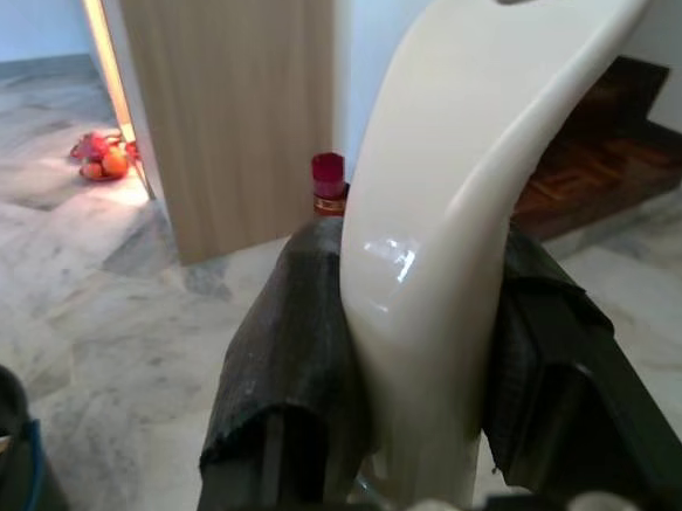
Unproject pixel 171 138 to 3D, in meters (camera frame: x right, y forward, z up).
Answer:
(-0.367, 1.028, 0.254)

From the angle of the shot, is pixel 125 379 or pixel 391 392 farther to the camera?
pixel 125 379

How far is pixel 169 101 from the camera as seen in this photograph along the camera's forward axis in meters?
0.980

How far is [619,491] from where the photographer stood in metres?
0.079

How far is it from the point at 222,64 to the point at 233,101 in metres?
0.082

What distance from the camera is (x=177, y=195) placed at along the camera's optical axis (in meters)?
1.114

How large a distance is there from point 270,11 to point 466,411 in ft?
3.436

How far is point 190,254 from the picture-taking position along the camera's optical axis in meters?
1.226

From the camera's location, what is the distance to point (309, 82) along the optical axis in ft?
3.595

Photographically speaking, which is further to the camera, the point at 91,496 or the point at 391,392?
the point at 91,496

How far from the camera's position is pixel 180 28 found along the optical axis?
2.996 ft

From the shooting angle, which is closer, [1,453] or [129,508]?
[1,453]

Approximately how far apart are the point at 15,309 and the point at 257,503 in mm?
1279

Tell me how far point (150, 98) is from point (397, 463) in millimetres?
1041

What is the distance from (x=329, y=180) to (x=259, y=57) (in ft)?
0.986

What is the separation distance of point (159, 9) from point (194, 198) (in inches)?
16.27

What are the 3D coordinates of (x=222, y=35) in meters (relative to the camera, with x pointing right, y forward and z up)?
(-0.238, 0.949, 0.444)

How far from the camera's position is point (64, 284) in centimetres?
118.1

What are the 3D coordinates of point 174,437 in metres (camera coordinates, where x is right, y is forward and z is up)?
(-0.305, 0.884, -0.335)

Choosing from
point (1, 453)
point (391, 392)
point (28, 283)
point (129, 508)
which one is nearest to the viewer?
point (391, 392)

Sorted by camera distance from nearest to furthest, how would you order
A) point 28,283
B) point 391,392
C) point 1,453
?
1. point 391,392
2. point 1,453
3. point 28,283

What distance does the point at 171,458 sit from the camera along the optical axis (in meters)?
0.861

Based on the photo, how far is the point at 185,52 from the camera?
3.084 ft
